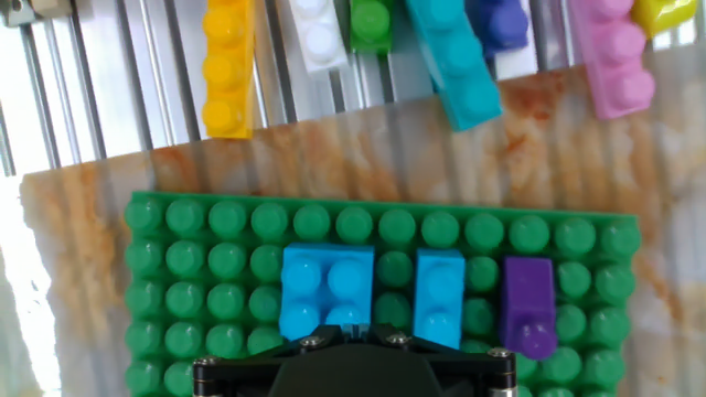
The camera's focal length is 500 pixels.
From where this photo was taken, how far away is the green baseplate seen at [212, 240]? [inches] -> 15.3 in.
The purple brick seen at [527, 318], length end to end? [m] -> 0.068 m.
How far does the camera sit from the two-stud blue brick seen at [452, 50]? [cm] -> 33.7 cm.
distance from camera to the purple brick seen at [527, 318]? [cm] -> 34.5 cm.
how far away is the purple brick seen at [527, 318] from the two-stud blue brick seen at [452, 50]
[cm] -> 19.0 cm.
